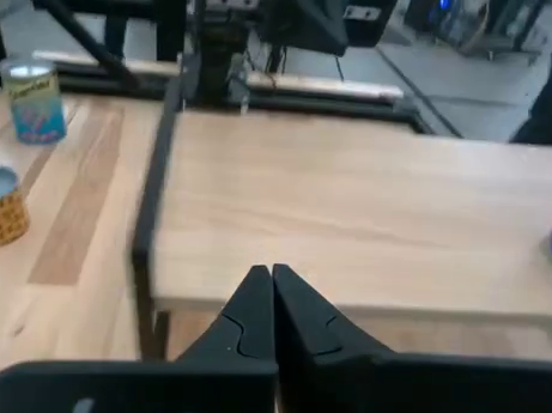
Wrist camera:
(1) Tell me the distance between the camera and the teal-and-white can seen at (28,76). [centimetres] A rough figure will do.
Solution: 48
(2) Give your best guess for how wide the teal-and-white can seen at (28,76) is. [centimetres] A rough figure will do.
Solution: 6
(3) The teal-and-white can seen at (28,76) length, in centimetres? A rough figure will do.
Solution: 11
